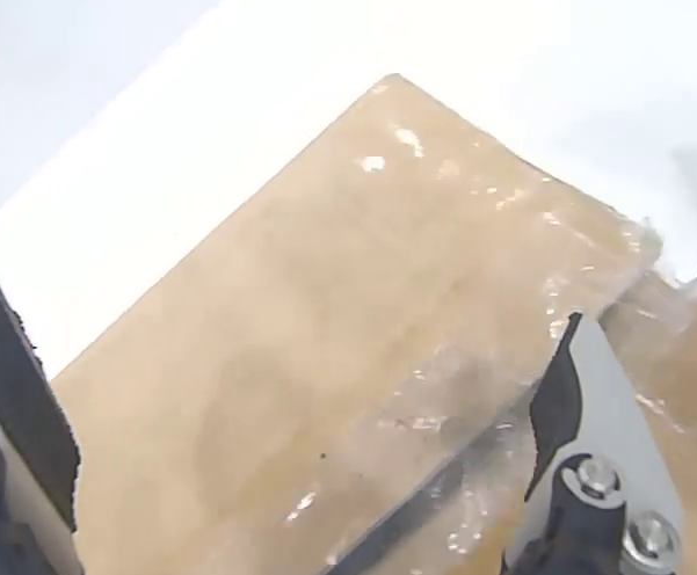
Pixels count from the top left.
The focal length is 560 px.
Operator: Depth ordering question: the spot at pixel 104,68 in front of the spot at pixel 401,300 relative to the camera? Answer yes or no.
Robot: No
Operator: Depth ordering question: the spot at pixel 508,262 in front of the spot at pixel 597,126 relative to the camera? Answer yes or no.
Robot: Yes
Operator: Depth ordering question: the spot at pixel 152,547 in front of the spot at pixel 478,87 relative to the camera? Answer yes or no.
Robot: Yes
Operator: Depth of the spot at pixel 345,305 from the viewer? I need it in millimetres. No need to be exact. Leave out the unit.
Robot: 187
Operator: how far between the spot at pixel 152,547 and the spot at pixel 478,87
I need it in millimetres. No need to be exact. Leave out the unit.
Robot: 354
